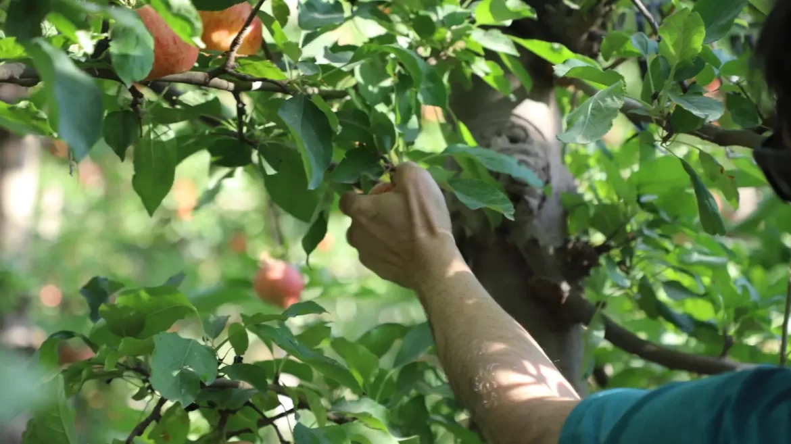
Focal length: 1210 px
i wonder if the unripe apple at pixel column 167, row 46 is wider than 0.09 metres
no

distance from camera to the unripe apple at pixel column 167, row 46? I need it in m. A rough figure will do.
1.07 metres

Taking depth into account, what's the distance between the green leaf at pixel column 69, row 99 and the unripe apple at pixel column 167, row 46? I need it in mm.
280 millimetres

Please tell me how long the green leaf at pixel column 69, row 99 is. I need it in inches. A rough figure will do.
3 inches

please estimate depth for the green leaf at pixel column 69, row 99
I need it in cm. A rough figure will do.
80 centimetres

